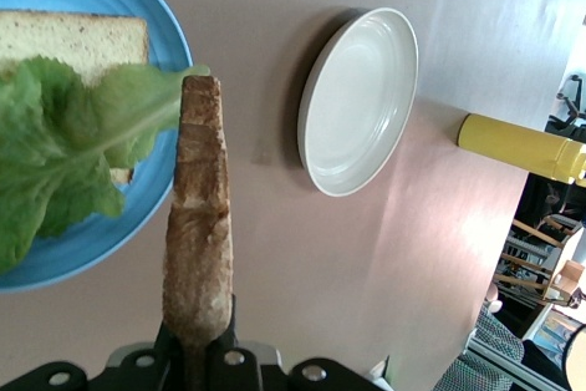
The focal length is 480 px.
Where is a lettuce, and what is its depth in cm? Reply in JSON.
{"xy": [6, 157], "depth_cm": 24.0}
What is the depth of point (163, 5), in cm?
28.7
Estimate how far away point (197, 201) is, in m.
0.134
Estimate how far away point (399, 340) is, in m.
0.905
